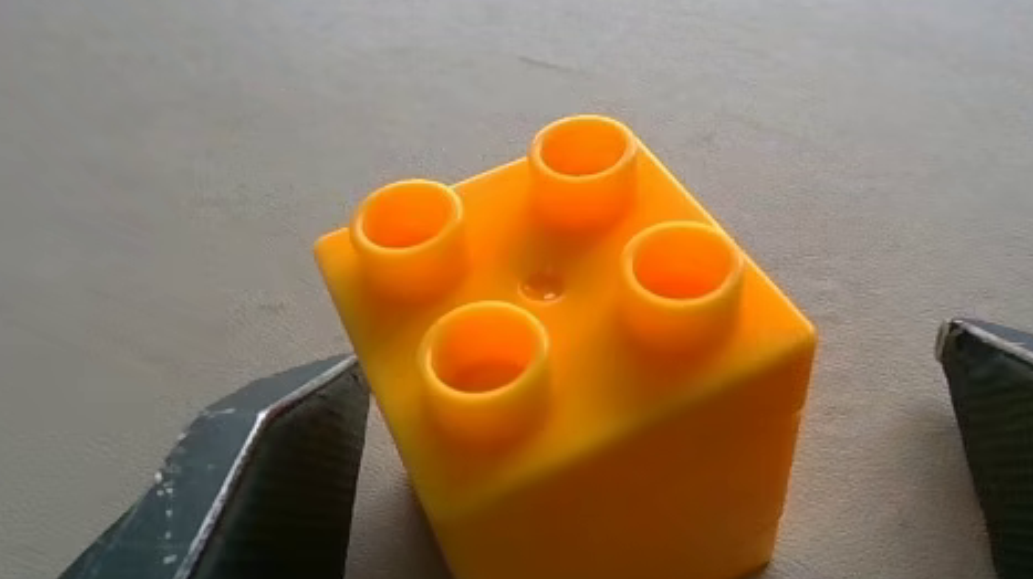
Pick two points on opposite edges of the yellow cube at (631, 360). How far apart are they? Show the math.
True size ~ 3.4 cm
Opposite edges: (403, 461), (781, 294)
Size in pixels = sqrt((781 - 403)**2 + (461 - 294)**2) = 413 px
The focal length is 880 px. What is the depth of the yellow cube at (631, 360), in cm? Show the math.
Distance = focal length * true size / size in pixels = 880 * 3.4 / 413 = 7.2 cm
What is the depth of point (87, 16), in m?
0.19
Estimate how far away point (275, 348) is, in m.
0.12
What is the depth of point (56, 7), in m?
0.19
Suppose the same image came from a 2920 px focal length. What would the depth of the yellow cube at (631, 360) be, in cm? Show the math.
Distance = focal length * true size / size in pixels = 2920 * 3.4 / 413 = 24.0 cm
